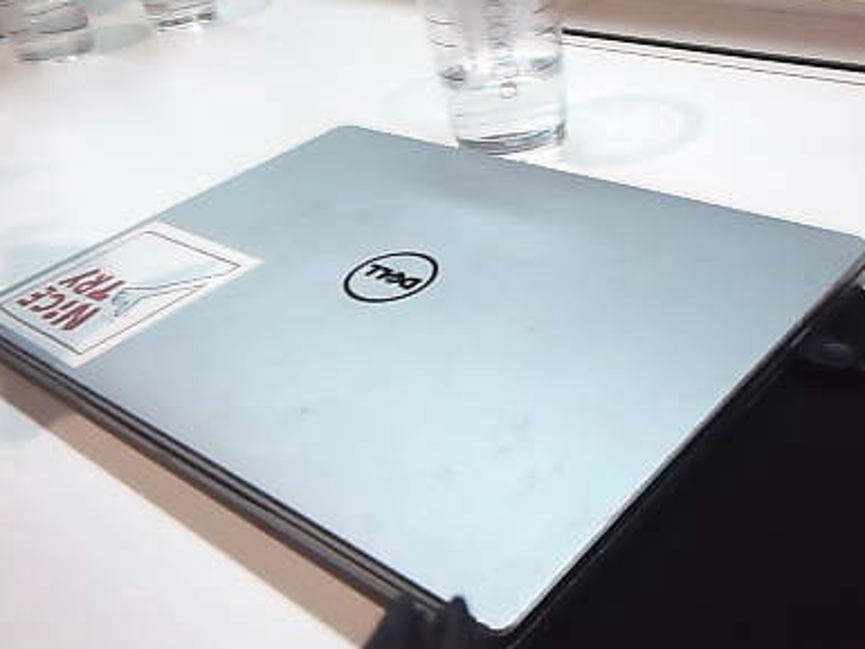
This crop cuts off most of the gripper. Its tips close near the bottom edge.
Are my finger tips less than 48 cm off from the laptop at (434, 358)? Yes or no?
Yes
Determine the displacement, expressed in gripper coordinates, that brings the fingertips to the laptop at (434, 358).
Left by 3.0 cm / down by 14.8 cm / forward by 23.1 cm
